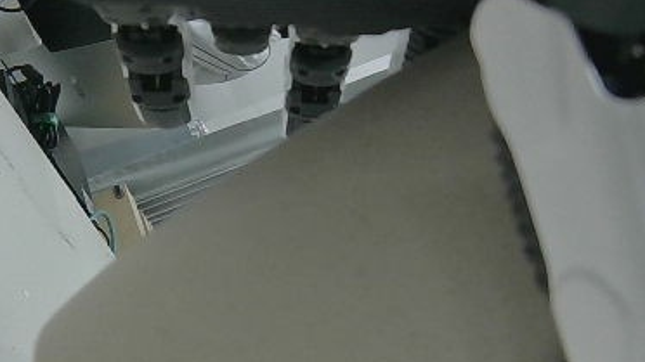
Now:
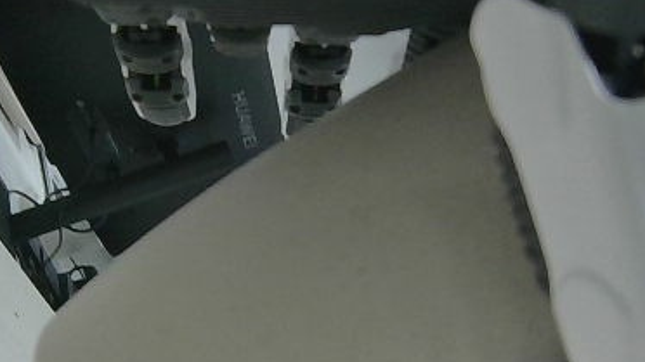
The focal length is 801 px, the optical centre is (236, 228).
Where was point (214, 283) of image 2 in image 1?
moved
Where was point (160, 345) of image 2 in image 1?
moved
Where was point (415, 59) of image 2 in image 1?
on the gripper
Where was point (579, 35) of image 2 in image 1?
on the gripper
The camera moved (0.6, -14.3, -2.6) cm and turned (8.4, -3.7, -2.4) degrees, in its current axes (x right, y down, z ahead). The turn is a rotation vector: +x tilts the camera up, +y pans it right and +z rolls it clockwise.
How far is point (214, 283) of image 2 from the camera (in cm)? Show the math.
In image 1: it moved, so can't triangulate
Depth by eye ≈ 11.8 cm
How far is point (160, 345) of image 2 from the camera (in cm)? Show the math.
In image 1: it moved, so can't triangulate
Depth by eye ≈ 12.0 cm
